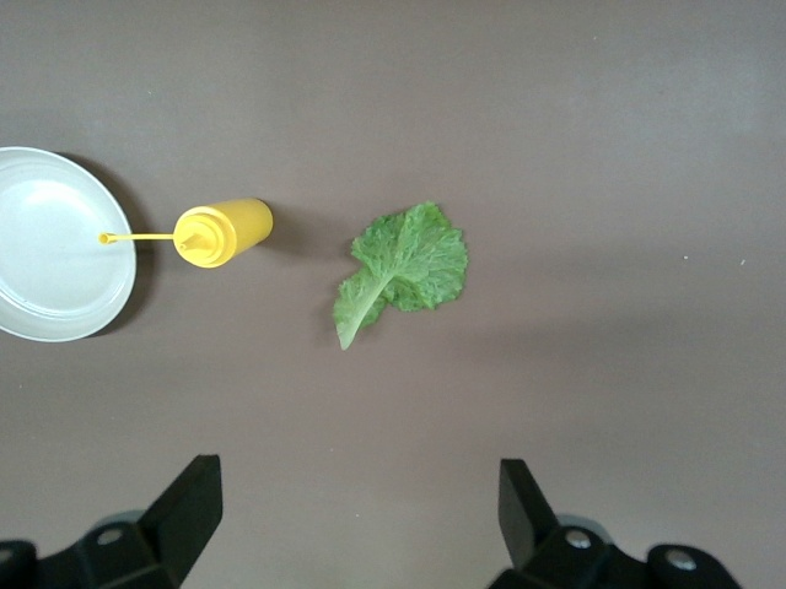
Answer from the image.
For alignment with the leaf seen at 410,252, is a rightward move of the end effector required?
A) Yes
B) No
A
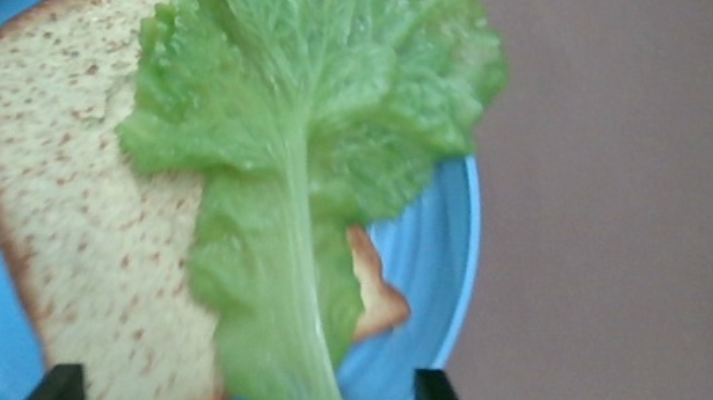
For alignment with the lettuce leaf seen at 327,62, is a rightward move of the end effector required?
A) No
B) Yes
B
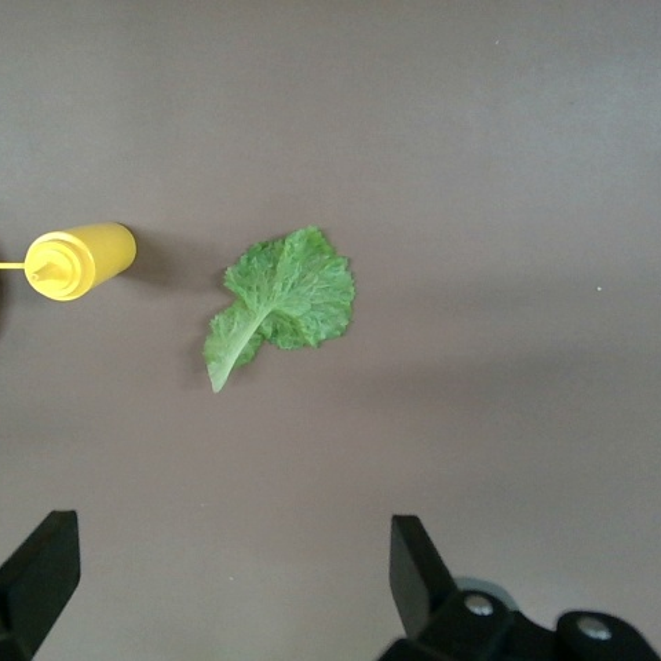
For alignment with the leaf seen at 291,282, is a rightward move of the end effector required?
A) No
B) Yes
B
